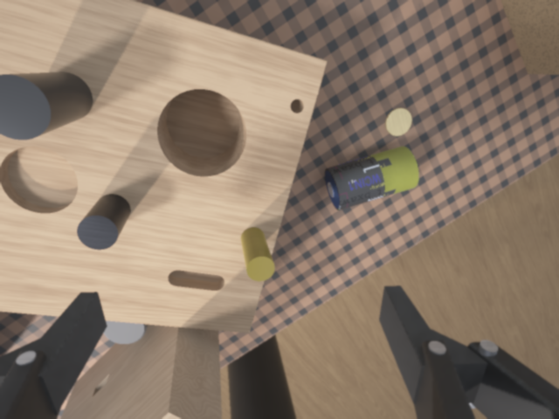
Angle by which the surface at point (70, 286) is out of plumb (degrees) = 90
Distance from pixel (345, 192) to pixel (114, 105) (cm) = 15.4
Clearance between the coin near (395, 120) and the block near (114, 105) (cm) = 7.7
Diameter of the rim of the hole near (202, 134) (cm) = 4.6
